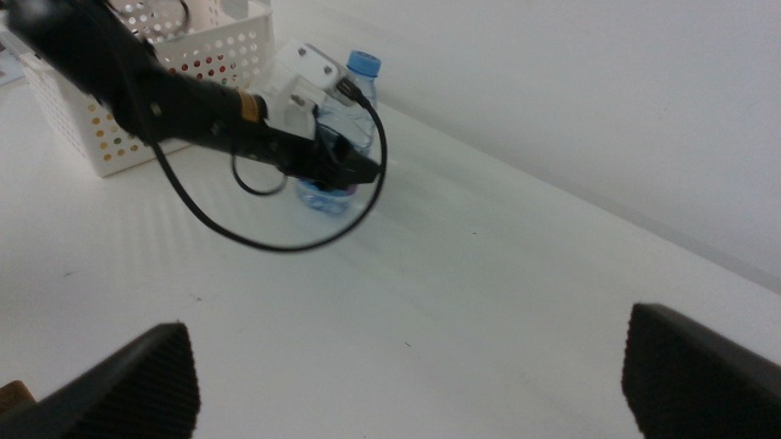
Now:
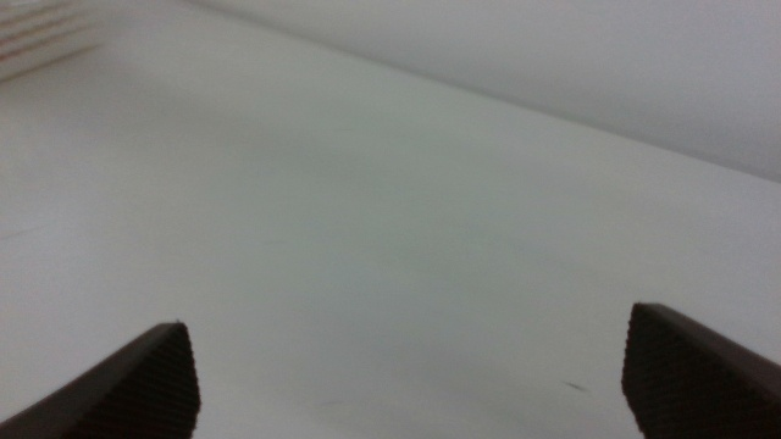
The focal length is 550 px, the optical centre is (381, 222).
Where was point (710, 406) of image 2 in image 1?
on the gripper
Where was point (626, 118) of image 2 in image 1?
[772, 262]
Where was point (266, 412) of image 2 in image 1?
out of view
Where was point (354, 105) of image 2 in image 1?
[492, 207]
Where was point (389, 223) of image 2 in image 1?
[513, 345]
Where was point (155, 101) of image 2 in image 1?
hidden
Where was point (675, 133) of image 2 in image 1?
out of view
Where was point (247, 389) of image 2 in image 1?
out of view
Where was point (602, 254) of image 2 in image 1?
hidden
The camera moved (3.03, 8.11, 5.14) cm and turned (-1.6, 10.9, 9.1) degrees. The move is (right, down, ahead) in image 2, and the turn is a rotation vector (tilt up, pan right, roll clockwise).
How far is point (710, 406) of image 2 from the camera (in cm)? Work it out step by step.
Match in image 1: it moves with the camera, so can't triangulate
Estimated depth ≈ 8.6 cm
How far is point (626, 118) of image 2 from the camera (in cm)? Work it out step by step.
Match in image 1: (772, 262)
Lens distortion: small
With the camera's turn undone = (772, 262) rotated by (1.6, -10.9, -9.1) degrees = (632, 195)
Shift in y = 195 − 118 = 77 px
Pixels from centre = 195 − 222 = -27 px
Depth = (focal length × move down − pixels from centre × move ahead) / shift = (550 × 8.11 − (-27) × 5.14) / 77 = (4460.5 − (-138.78)) / 77 = 4599.28 / 77 = 59.7 cm
